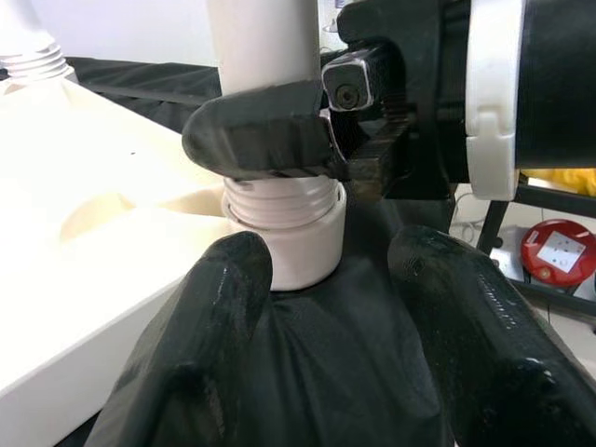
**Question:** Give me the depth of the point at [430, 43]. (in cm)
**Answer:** Around 8.3 cm.

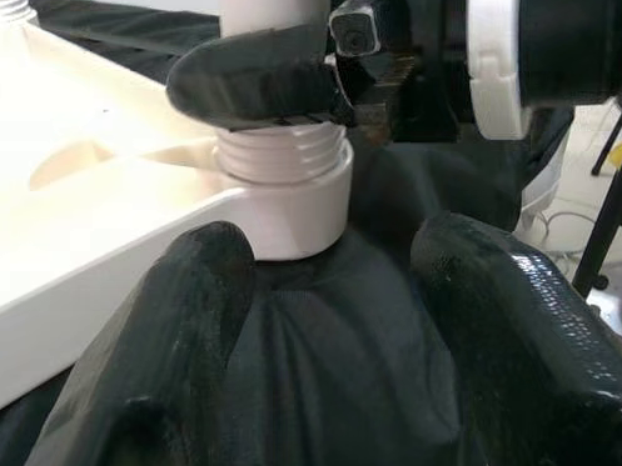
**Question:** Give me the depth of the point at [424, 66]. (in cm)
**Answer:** Around 11.0 cm.

